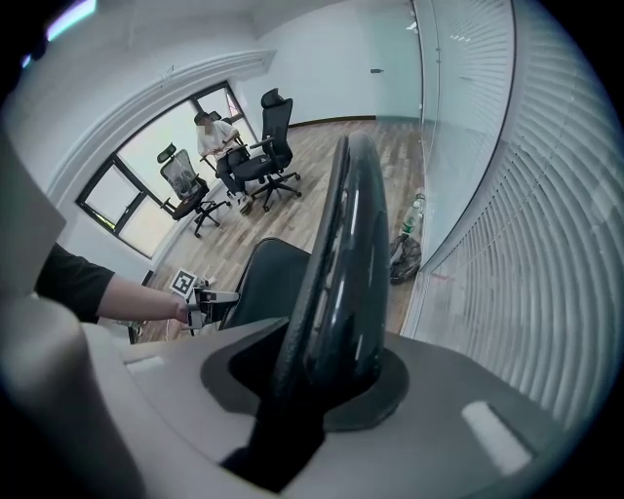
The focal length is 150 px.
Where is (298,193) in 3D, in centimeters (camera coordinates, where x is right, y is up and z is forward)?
(-12.7, 62.2, 160.8)

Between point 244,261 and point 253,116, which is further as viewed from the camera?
point 253,116

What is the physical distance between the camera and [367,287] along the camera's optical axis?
0.206 ft

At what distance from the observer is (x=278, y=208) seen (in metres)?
1.640

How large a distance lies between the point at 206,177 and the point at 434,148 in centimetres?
377.1

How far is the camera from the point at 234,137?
162.4cm

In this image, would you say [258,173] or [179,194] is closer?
[258,173]

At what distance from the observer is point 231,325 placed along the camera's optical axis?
1.141ft

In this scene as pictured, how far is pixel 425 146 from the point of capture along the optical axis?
138.3 centimetres

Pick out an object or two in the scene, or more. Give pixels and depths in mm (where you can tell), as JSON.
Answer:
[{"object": "person", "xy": [216, 136], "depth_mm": 1509}, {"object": "seat", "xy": [267, 278], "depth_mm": 389}, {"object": "backrest", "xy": [346, 253]}]

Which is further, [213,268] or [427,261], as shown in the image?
[213,268]

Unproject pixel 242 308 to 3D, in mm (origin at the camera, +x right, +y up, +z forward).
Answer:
(-181, -161, 360)

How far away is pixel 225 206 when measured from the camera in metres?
2.108

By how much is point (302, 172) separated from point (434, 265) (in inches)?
74.39

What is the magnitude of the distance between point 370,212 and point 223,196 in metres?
2.893

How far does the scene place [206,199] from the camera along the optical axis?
2.454m

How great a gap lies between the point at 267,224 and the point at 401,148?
2.092 m

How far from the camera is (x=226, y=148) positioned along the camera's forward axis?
1671 mm
